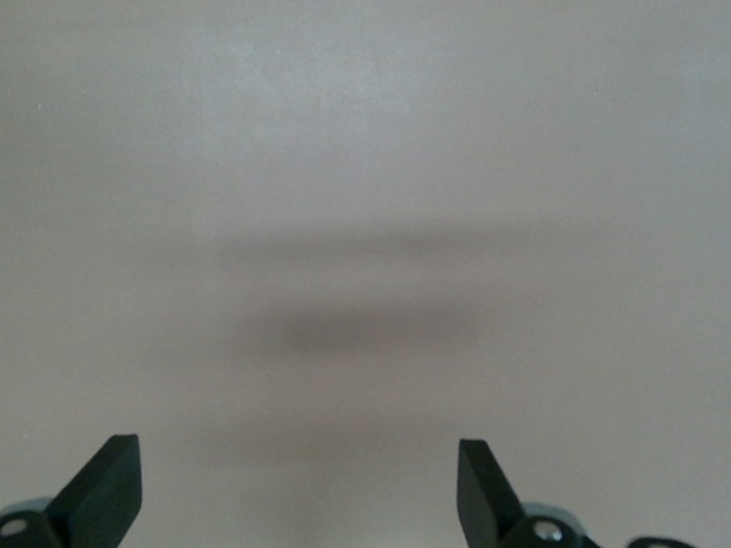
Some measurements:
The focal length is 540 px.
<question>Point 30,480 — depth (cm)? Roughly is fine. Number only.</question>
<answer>59</answer>
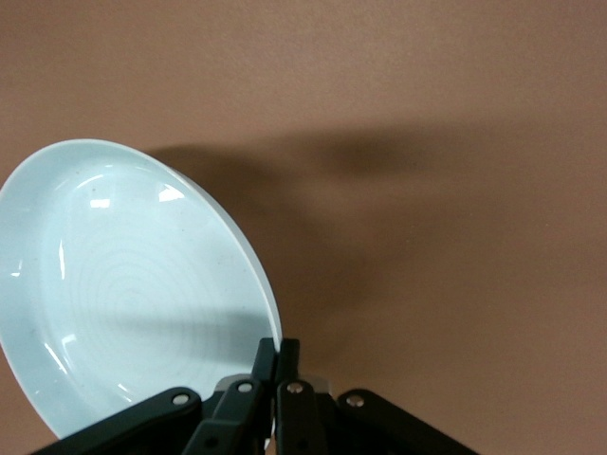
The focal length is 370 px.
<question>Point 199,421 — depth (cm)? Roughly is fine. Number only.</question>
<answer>11</answer>
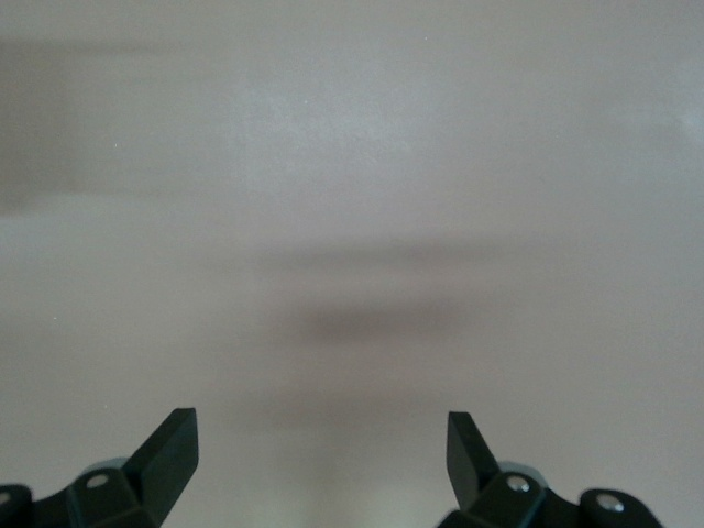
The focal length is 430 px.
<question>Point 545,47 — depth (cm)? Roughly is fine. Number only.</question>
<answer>51</answer>
